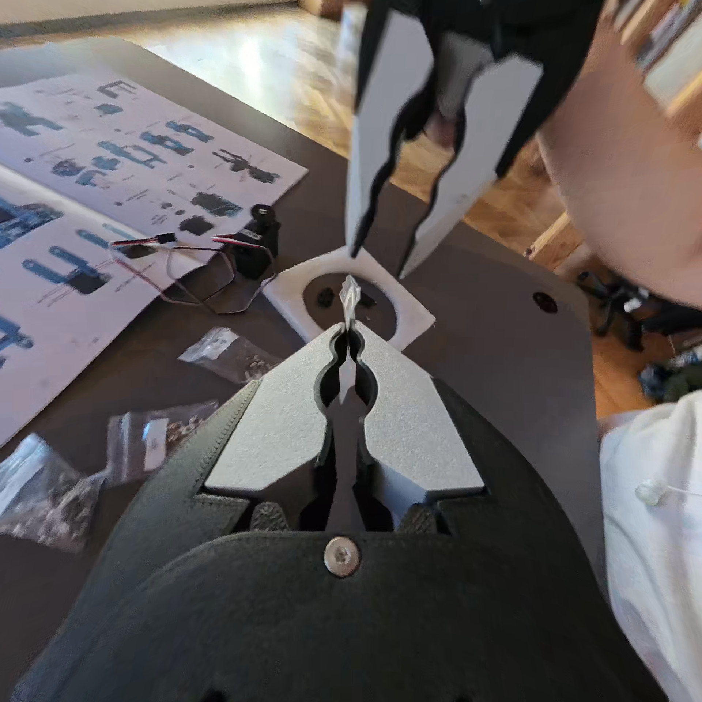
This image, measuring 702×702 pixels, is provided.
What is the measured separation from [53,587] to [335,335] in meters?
0.18

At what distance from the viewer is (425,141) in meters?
3.19

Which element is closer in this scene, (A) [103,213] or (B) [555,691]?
(B) [555,691]

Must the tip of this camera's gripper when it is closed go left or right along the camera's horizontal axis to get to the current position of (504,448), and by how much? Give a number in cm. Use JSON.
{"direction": "right", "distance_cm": 3.9}

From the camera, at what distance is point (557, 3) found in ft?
0.38

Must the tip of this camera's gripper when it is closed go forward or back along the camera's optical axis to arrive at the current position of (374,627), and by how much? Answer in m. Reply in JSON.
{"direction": "back", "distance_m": 0.110}

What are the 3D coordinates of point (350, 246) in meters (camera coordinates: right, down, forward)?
(-0.001, -0.058, 0.164)

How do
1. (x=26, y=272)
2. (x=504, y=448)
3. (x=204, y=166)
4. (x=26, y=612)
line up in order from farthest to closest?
(x=204, y=166), (x=26, y=272), (x=26, y=612), (x=504, y=448)

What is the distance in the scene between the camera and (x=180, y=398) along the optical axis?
19.7cm

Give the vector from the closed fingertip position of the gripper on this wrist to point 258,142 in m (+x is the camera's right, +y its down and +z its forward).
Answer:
(-0.118, -0.255, 0.227)

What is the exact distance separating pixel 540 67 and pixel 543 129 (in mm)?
129

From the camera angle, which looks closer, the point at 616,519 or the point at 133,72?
the point at 616,519

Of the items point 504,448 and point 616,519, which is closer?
point 504,448

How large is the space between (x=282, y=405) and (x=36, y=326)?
0.21m

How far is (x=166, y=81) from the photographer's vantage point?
394mm

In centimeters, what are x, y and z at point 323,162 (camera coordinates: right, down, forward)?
(-3.7, -25.5, 39.8)

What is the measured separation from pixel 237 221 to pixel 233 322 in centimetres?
12.3

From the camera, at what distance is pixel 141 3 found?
8.836 feet

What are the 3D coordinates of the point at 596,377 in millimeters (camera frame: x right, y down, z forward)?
(1576, 170, 1893)

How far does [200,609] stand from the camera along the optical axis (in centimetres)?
4.4

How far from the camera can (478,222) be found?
2.58 m

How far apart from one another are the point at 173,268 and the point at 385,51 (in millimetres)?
204

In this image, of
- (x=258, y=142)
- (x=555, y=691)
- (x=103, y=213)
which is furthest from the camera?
(x=258, y=142)

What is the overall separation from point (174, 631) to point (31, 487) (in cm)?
17.2

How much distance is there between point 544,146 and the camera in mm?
233

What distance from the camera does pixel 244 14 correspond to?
3.61 metres

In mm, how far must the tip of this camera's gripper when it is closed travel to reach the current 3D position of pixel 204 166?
301
